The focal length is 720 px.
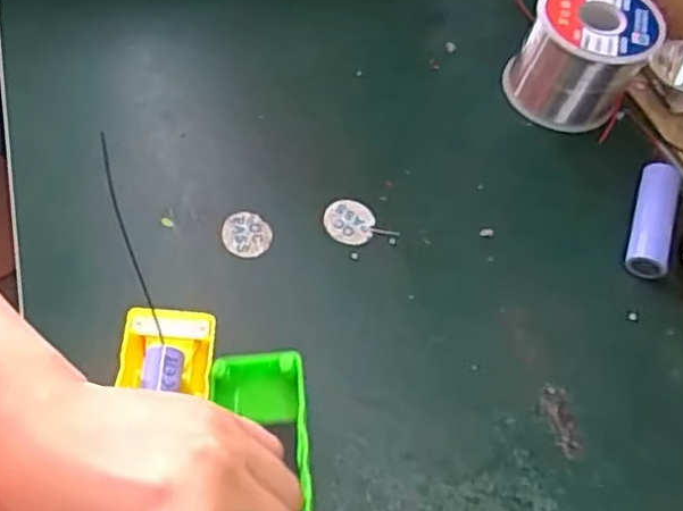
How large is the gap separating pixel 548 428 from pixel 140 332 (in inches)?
7.54

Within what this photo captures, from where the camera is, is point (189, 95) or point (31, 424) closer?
point (31, 424)

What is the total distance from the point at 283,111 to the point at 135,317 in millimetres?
161

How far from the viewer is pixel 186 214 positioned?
39.7 cm

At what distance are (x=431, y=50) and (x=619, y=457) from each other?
0.820 ft

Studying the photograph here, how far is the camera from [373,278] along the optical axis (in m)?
0.396

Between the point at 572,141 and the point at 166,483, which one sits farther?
the point at 572,141

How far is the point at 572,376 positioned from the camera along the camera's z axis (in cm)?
39.0

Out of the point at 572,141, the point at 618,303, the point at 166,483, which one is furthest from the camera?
the point at 572,141

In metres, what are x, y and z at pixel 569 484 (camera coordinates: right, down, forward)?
(0.093, 0.094, 0.363)

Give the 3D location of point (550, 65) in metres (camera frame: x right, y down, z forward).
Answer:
(0.117, -0.112, 0.433)

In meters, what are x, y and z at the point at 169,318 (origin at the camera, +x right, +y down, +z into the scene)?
(-0.085, 0.030, 0.352)

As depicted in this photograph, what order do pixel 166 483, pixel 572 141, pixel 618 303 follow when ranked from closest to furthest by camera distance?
pixel 166 483 < pixel 618 303 < pixel 572 141

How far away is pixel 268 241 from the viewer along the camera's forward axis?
397mm

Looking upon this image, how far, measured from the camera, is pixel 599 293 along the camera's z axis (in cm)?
41.3

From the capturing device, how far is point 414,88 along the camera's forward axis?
45.8 cm

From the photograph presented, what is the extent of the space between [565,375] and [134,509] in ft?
0.755

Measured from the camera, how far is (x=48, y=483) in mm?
235

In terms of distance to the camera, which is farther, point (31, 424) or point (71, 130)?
point (71, 130)

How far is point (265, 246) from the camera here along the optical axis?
39.5 centimetres

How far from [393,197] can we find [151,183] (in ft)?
0.451

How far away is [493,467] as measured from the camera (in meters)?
0.361

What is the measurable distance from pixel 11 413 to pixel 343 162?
0.239 metres
